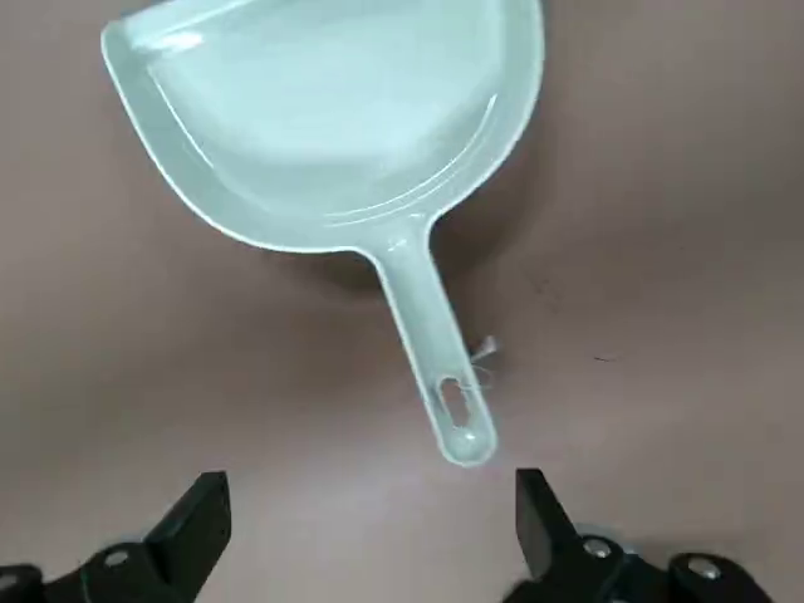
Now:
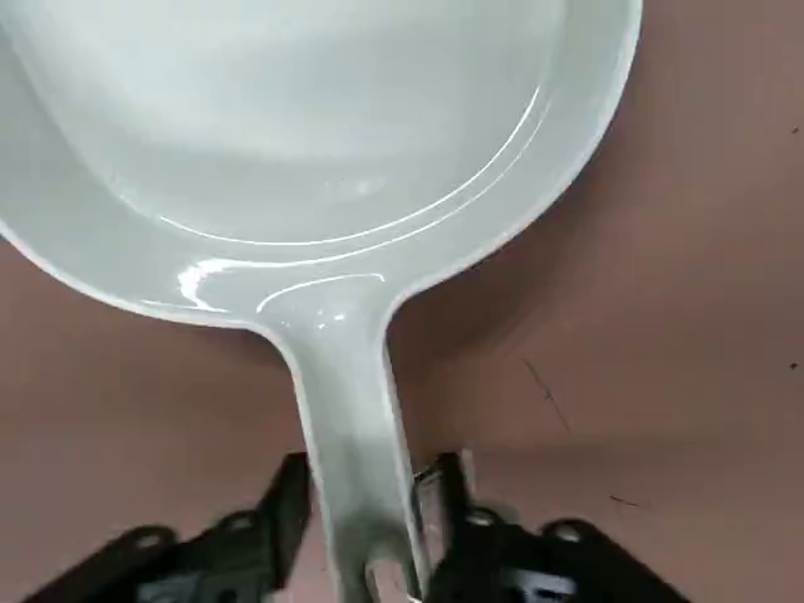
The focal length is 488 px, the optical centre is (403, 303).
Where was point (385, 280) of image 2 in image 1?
[421, 216]
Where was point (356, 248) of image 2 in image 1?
[400, 203]
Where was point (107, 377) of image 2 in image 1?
[242, 317]
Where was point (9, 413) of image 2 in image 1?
[179, 351]
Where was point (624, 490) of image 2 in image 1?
[604, 352]
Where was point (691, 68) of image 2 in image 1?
[599, 58]
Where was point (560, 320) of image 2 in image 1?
[540, 236]
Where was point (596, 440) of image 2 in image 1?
[578, 318]
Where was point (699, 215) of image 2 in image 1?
[621, 152]
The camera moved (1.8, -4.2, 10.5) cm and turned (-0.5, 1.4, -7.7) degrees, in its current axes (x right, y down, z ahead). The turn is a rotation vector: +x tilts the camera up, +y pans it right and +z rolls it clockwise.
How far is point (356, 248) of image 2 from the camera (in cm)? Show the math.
Match in image 1: (400, 203)
Lens distortion: small
Corrected for the turn = (400, 203) rotated by (0.5, -1.4, 7.7) degrees = (402, 198)
Disparity in y = 198 - 248 = -50 px
Pixels from centre = 198 - 303 = -105 px
Depth = (focal length * move down - pixels from centre * move ahead) / disparity = (488 * (-4.2) - (-105) * 10.5) / (-50) = (-2049.6 - (-1102.5)) / (-50) = -947.1 / (-50) = 18.9 cm
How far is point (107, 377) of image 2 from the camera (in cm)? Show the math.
Match in image 1: (242, 317)
Lens distortion: small
Corrected for the turn = (242, 317) rotated by (0.5, -1.4, 7.7) degrees = (229, 290)
Disparity in x = 229 - 107 = 122 px
Pixels from centre = 229 - 403 = -174 px
Depth = (focal length * move right - pixels from centre * move ahead) / disparity = (488 * 1.8 - (-174) * 10.5) / 122 = (878.4 - (-1827)) / 122 = 2705.4 / 122 = 22.2 cm
